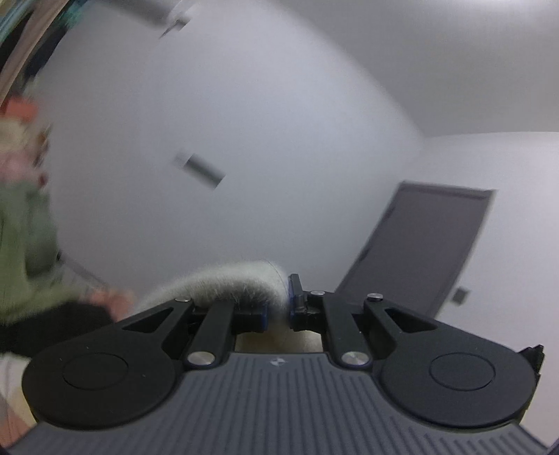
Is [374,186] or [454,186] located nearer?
[454,186]

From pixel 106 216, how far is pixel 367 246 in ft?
6.54

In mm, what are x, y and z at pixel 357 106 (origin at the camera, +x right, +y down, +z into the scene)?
(610, -897, 1821)

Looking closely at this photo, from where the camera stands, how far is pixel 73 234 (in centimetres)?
139.8

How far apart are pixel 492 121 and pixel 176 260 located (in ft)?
8.18

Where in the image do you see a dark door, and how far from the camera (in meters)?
(426,245), 1.550 meters

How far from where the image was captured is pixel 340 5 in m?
1.26

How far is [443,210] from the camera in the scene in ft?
5.13

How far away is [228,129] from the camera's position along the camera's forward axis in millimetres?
1599

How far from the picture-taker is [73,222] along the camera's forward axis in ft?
4.55

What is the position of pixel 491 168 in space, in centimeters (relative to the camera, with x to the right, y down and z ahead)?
(146.8, -36.6, 131.9)

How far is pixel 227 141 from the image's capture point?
161.2 centimetres

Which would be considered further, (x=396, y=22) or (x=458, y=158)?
(x=458, y=158)

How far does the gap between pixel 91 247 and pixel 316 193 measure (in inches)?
65.66

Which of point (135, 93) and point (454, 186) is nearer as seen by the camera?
point (135, 93)

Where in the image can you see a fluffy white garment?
(223, 280)

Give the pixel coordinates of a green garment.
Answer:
(24, 252)

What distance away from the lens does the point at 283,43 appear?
5.127 feet

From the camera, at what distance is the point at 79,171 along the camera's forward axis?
1.34 metres

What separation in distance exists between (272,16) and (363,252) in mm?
2007
